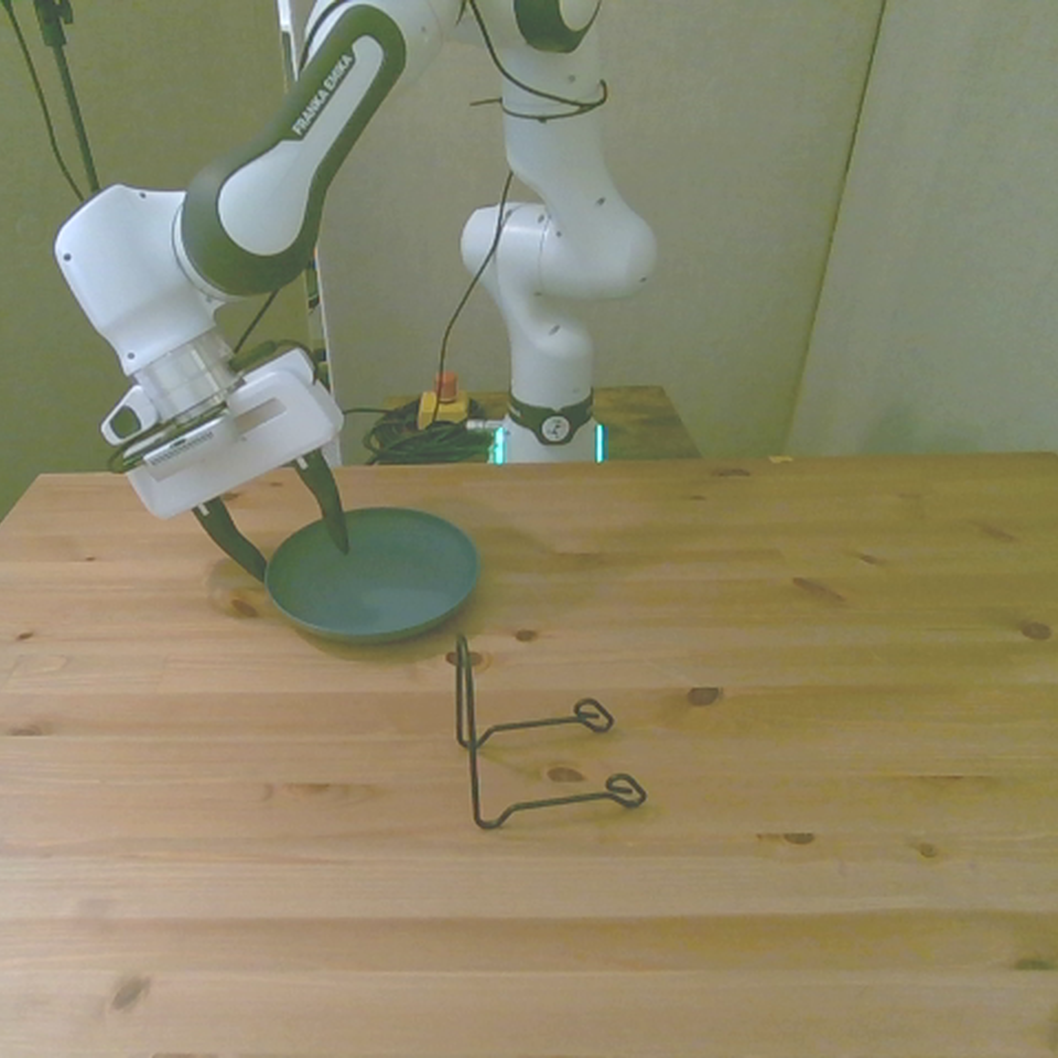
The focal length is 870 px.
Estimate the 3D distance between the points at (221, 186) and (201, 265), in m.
0.057
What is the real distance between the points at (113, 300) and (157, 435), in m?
0.118
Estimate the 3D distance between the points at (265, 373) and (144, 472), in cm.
15.3
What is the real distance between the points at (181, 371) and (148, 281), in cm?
7.3
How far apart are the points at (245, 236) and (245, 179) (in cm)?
4.1
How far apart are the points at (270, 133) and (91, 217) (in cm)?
15.3
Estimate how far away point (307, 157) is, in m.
0.643
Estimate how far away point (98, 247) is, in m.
0.662
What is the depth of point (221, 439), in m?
0.742
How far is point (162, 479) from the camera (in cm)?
76.9
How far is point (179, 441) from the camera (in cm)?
75.2
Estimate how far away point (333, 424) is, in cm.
72.9
